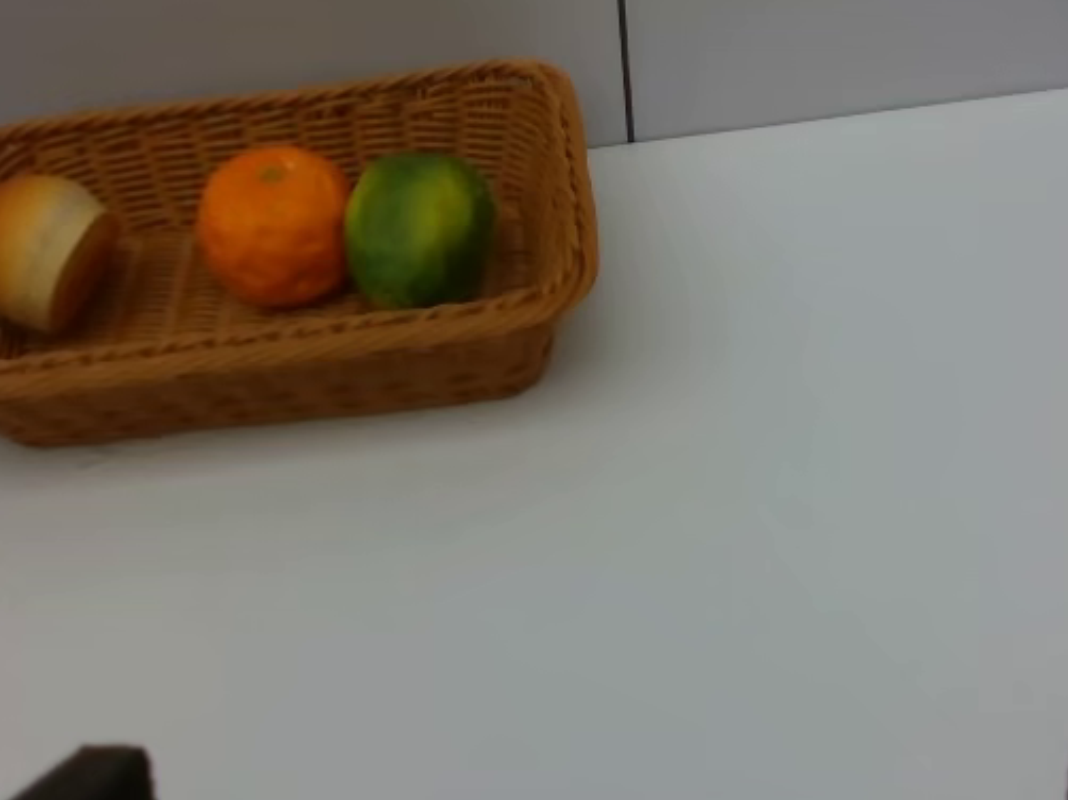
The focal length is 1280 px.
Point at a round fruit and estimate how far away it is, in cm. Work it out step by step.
Position in the image: (269, 218)
Edge pixels: (271, 147), (271, 307)
Size in the image = 307 - 147 = 160 px
True size ≈ 7.1 cm
Depth = focal length · true size / size in the image = 1280 · 7.1 / 160 = 56.8 cm
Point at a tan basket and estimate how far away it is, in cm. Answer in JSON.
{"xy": [167, 356], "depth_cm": 50.2}
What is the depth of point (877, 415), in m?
0.529
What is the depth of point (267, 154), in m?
0.585
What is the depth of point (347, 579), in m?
0.496
